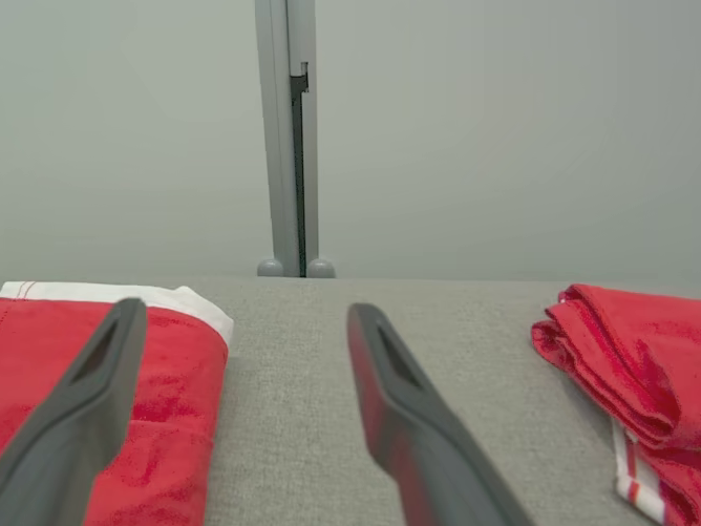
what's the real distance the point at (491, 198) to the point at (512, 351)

14.9 in

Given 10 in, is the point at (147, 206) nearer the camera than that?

nope

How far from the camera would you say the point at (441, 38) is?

23.9 in

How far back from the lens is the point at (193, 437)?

8.5 in

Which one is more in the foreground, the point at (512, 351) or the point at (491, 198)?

the point at (512, 351)

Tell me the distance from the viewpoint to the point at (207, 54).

24.3 in

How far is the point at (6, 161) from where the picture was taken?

27.0 in

